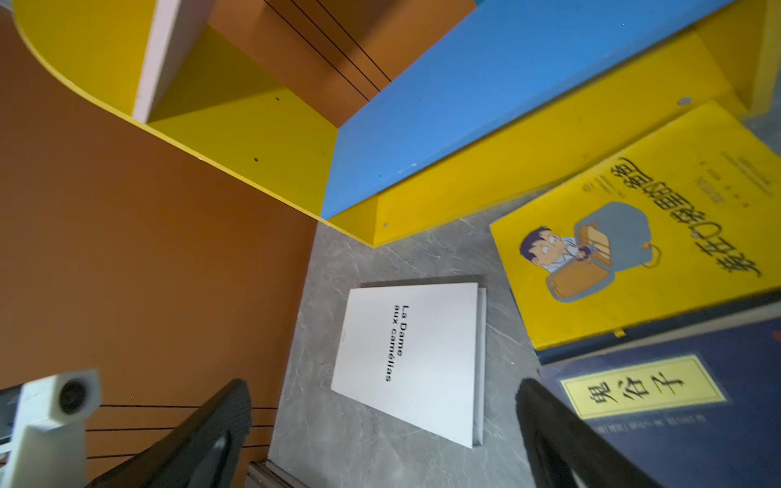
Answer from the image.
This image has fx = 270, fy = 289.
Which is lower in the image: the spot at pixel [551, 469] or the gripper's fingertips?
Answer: The spot at pixel [551, 469] is lower in the image.
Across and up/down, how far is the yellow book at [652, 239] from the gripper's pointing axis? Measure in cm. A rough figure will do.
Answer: To center the yellow book at [652, 239] on the tool axis, the gripper moves 24 cm to the right and 2 cm down.
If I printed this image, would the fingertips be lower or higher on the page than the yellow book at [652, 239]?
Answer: The fingertips are lower in the image.
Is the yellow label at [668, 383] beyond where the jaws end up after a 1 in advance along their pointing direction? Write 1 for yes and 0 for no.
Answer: 1
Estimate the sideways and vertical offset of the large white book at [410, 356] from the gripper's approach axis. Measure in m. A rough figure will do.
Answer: Shift 0.05 m to the right and 0.23 m down.
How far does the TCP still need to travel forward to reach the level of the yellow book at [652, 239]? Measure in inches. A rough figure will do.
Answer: 6 in.
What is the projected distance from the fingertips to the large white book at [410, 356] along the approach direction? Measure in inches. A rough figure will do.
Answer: 8 in from the fingertips.
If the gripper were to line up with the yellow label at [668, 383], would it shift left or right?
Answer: The yellow label at [668, 383]? right.
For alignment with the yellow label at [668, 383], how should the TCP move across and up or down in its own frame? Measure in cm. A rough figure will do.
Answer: To line the gripper up with the yellow label at [668, 383] in its own frame, it should move 21 cm to the right and 9 cm down.
